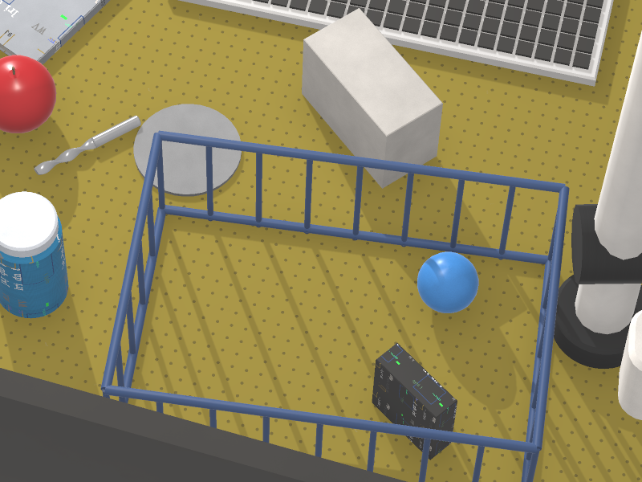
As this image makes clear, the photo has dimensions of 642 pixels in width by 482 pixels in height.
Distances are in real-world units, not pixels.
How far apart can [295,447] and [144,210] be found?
0.254 meters

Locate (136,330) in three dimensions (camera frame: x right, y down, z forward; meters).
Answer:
(-0.169, 0.082, 2.355)

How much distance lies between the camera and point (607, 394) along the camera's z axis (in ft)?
7.693

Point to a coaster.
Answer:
(188,157)

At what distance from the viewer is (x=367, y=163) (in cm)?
230.6

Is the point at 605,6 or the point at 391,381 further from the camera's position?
the point at 605,6

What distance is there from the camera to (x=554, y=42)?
8.286 feet

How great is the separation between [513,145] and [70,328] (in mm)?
466

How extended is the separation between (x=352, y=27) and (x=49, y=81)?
0.961ft

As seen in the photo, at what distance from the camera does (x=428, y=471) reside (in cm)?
230.0

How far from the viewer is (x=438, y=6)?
2547 mm

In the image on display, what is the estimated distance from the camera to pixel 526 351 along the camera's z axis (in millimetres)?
2365

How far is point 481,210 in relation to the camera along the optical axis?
2443 mm

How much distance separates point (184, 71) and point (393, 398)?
0.433 m

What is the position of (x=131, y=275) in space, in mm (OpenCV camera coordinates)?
(-166, 30, 2240)

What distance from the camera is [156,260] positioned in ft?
7.892
